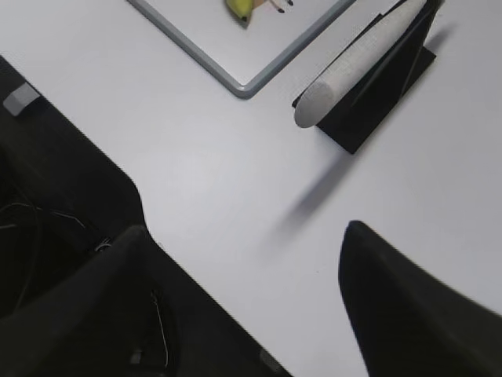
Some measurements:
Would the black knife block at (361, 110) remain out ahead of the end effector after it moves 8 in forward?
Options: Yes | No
Yes
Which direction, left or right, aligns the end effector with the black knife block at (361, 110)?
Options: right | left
right
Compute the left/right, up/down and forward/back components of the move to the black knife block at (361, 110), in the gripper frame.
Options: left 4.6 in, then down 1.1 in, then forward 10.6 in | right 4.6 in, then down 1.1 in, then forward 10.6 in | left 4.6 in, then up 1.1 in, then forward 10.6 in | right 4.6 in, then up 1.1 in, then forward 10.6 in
right 4.6 in, then down 1.1 in, then forward 10.6 in
